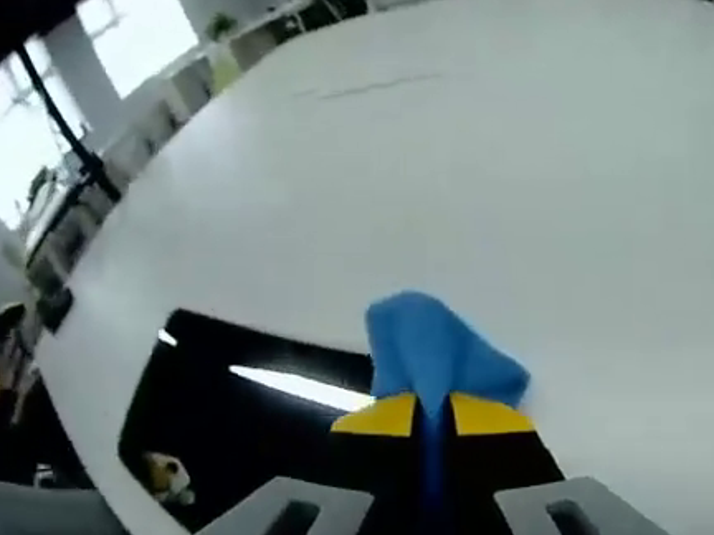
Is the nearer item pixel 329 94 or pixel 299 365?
pixel 299 365

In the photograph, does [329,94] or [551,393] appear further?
[329,94]

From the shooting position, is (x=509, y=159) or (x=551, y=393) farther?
(x=509, y=159)

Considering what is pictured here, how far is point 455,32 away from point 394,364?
62.5 cm

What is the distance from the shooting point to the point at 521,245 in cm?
20.1

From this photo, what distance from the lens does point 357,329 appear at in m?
0.214

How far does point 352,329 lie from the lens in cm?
21.5

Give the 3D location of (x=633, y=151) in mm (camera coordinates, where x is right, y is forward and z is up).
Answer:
(219, 202, 91)

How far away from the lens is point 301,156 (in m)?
0.387

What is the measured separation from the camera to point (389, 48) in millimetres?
550

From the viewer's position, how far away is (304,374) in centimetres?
20.2

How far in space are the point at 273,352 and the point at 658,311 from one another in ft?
0.771

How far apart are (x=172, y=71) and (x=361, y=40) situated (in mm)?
4699

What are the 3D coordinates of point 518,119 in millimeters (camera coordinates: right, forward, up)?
(148, 279, 138)

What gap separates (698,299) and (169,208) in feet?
1.964

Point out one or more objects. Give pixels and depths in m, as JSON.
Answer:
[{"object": "crumpled blue cleaning cloth", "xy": [430, 350], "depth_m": 0.108}]

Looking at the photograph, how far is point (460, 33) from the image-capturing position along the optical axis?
49.2 cm

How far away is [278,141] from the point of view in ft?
1.456
